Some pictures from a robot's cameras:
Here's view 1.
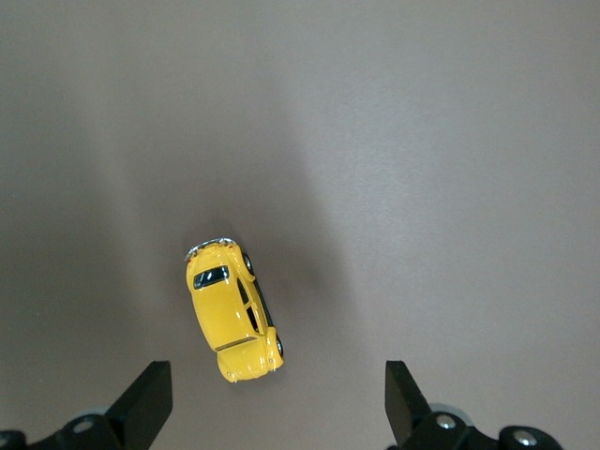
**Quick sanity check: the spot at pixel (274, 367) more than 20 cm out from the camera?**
Yes

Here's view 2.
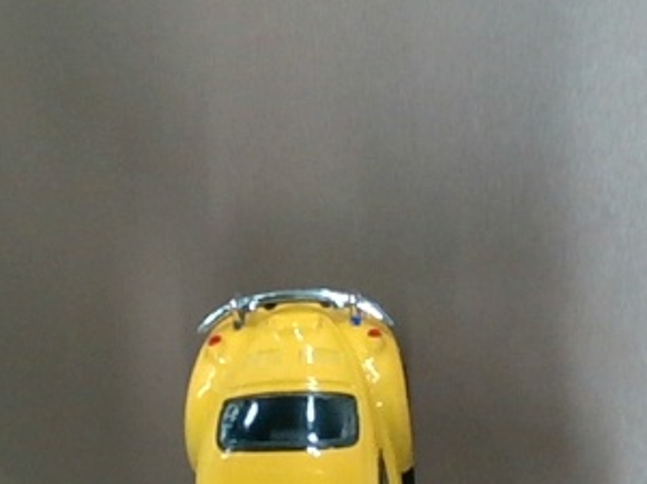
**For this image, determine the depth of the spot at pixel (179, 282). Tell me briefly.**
Depth: 19.0 cm.

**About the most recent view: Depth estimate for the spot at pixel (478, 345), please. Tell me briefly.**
17.7 cm from the camera.

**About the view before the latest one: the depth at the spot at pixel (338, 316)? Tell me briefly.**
Roughly 28.3 cm.

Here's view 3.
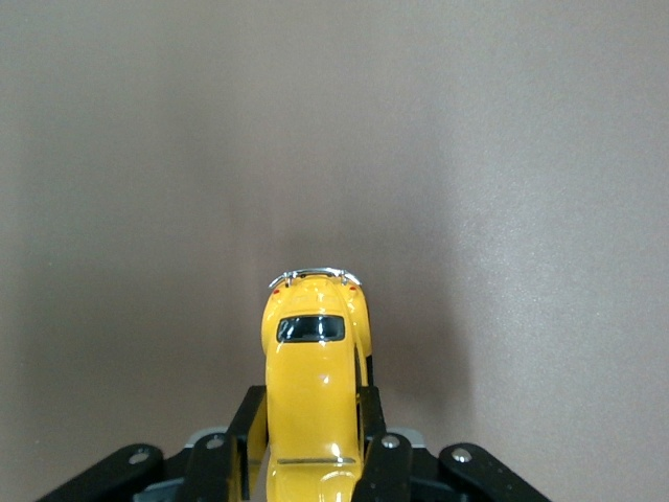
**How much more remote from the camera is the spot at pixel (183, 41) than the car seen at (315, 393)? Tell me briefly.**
5.9 cm.

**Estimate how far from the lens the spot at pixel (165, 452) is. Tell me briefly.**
Roughly 20.0 cm.

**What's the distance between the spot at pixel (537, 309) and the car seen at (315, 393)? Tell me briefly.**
Around 9.9 cm, point to point.

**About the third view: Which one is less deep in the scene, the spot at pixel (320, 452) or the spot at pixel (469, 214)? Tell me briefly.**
Closer: the spot at pixel (320, 452)

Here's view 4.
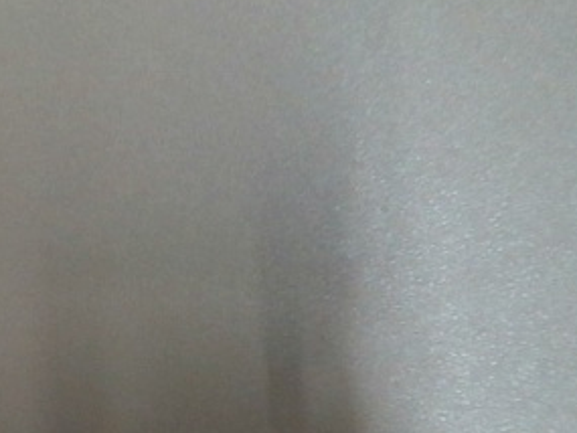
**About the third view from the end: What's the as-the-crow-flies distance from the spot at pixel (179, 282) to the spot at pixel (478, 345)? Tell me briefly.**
They're about 6.8 cm apart.

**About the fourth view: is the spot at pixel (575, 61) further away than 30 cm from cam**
No

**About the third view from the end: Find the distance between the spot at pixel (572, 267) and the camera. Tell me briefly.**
Its depth is about 17.3 cm.

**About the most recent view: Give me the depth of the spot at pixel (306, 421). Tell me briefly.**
Around 18.4 cm.

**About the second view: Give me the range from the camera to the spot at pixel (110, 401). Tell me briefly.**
19.4 cm or so.

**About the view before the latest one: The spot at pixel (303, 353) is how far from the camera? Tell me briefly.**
Around 14.8 cm.

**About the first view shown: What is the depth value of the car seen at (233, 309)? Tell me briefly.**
Its depth is about 24.9 cm.

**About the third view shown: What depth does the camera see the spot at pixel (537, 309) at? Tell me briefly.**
17.0 cm, roughly.

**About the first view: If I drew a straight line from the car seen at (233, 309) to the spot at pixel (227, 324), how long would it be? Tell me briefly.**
I'd say 1.1 cm.

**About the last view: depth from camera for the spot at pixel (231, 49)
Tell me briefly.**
I'd say 19.5 cm.

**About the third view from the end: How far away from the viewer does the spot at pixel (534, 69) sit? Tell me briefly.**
Estimated at 17.4 cm.

